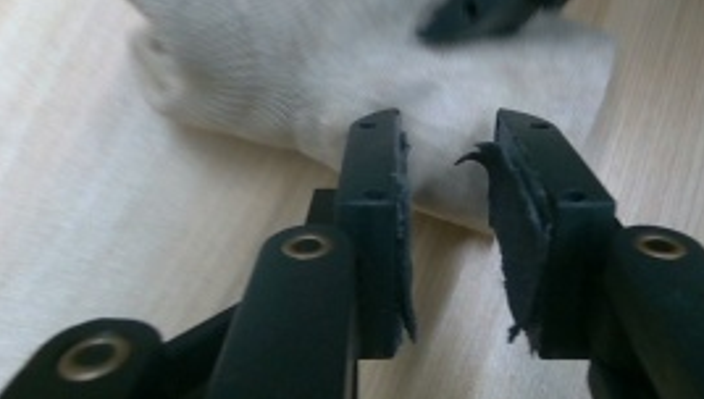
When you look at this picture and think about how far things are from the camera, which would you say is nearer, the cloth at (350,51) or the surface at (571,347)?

The surface at (571,347) is the nearer one.

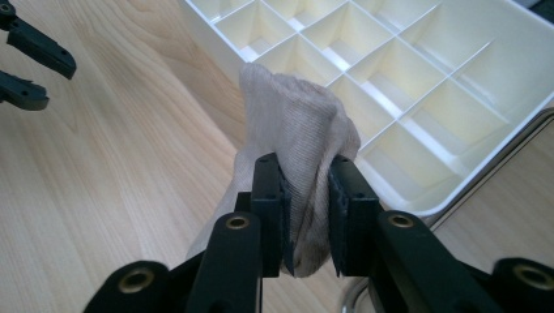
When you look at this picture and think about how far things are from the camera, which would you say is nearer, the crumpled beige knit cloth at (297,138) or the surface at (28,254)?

The crumpled beige knit cloth at (297,138) is the nearer one.

